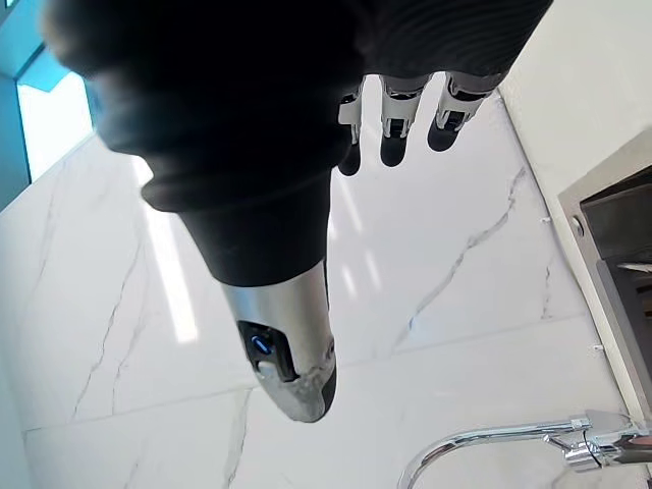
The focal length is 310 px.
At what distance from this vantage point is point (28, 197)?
1027mm

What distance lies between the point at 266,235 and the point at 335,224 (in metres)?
0.546

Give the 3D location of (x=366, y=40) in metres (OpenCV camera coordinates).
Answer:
(0.008, -0.037, 0.053)

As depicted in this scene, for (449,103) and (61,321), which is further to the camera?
(61,321)

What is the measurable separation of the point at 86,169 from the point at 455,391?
1085mm

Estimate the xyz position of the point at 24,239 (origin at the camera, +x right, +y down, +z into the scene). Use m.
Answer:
(-0.996, -0.060, 1.030)

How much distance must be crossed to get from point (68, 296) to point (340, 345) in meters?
0.853

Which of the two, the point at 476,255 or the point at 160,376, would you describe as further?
the point at 160,376

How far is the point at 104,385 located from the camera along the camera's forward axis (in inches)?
32.24

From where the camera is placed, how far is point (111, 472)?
0.795m

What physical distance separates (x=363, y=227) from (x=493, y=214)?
0.704 ft

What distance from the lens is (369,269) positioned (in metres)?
0.566

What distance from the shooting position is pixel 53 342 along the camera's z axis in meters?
0.931

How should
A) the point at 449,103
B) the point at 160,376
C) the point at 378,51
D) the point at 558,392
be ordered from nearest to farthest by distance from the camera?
1. the point at 378,51
2. the point at 449,103
3. the point at 558,392
4. the point at 160,376

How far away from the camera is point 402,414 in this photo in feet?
1.729

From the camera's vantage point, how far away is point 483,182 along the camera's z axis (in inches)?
19.88

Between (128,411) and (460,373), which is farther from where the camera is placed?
(128,411)

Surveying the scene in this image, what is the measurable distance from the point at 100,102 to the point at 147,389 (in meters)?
0.880

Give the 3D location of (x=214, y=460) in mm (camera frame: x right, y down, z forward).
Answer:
(-223, 437, 659)

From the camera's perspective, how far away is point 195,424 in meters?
0.685

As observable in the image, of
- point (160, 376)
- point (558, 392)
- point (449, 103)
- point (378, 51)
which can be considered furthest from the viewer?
point (160, 376)

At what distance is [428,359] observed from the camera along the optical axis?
20.45 inches

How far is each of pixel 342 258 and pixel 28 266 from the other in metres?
1.105
